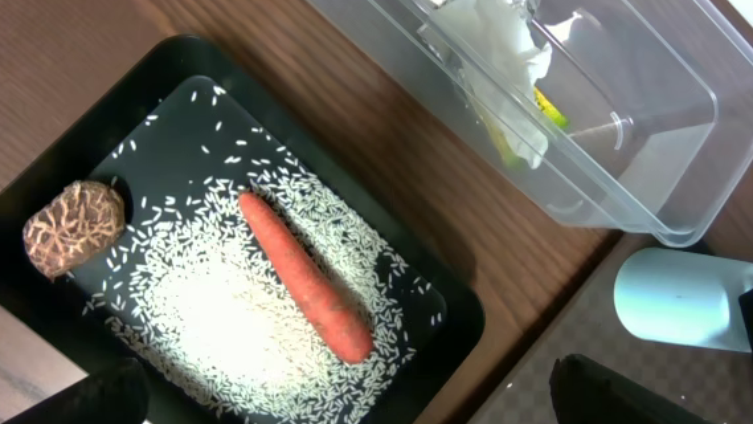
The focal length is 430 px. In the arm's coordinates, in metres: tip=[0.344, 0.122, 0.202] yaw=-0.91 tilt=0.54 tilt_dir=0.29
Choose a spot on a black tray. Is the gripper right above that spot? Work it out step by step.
Black tray: pixel (46, 305)
Spot straight below the gripper: (286, 290)
Error right in the image ≈ -0.148 m
Error up in the image ≈ -0.009 m
Image right, in the arm's axes = (cos(yaw), sin(yaw)) = (cos(-0.91), sin(-0.91)) = (0.614, -0.790)
Image up, in the arm's axes = (-sin(yaw), cos(yaw)) = (0.790, 0.614)
Move = error right * image right + error up * image up = -0.148 * (0.614, -0.790) + (-0.009) * (0.790, 0.614) = (-0.098, 0.111) m
Goal = tip + move = (0.344, 0.122) + (-0.098, 0.111) = (0.246, 0.233) m
Length of the move = sqrt((-0.098)^2 + 0.111^2) = 0.148 m
Lined up (within 0.02 m)? 0.148 >= 0.02, so no
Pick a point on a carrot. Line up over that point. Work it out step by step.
Carrot: pixel (331, 314)
Spot straight below the gripper: (286, 290)
Error right in the image ≈ 0.028 m
Error up in the image ≈ -0.014 m
Image right, in the arm's axes = (cos(yaw), sin(yaw)) = (cos(-0.91), sin(-0.91)) = (0.614, -0.790)
Image up, in the arm's axes = (-sin(yaw), cos(yaw)) = (0.790, 0.614)
Move = error right * image right + error up * image up = 0.028 * (0.614, -0.790) + (-0.014) * (0.790, 0.614) = (0.006, -0.031) m
Goal = tip + move = (0.344, 0.122) + (0.006, -0.031) = (0.350, 0.091) m
Length of the move = sqrt(0.006^2 + (-0.031)^2) = 0.032 m
Already lined up (within 0.02 m)? 0.032 >= 0.02, so no
